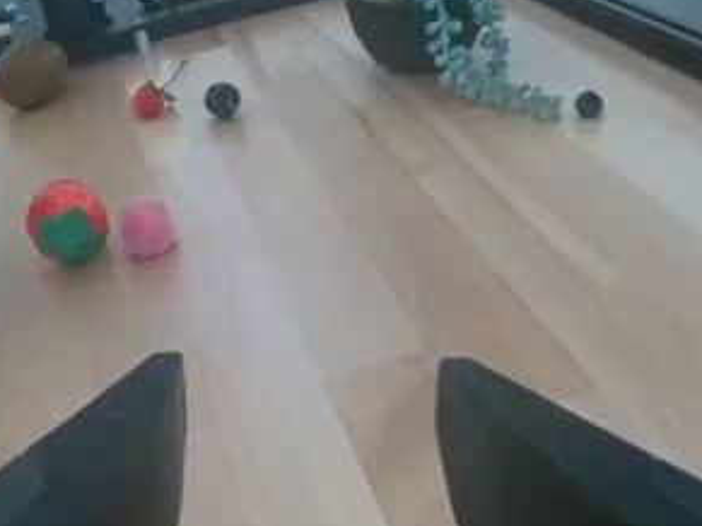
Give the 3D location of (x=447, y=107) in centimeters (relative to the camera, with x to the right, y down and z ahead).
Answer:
(5.7, -9.6, 50.1)

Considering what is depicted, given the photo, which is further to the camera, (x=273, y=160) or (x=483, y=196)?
(x=273, y=160)

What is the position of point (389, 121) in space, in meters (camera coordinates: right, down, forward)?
(0.022, -0.087, 0.496)

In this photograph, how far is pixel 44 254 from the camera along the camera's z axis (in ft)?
1.301

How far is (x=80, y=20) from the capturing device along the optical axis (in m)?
0.652

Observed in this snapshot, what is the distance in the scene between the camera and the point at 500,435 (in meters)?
0.090

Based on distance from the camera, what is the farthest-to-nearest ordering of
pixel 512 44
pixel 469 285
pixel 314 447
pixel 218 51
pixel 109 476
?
1. pixel 218 51
2. pixel 512 44
3. pixel 469 285
4. pixel 314 447
5. pixel 109 476

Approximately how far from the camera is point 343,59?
585mm

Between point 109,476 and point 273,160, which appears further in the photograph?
point 273,160

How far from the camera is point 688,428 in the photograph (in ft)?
0.913

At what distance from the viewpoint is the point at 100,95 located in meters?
0.591

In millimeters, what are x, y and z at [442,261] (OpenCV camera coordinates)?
(40, 0, 370)

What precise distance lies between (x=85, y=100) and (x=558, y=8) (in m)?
0.363

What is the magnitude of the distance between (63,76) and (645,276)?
1.513 feet

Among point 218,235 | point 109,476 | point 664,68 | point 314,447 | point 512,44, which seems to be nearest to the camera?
point 109,476

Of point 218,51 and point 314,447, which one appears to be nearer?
point 314,447

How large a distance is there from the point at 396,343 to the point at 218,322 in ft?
0.268

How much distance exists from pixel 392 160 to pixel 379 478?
0.227 meters

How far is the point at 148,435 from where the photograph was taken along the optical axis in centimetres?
8.1

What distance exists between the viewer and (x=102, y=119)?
55.2 centimetres

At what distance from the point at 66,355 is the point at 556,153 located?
276mm

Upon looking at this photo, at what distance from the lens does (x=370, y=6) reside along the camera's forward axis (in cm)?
52.3
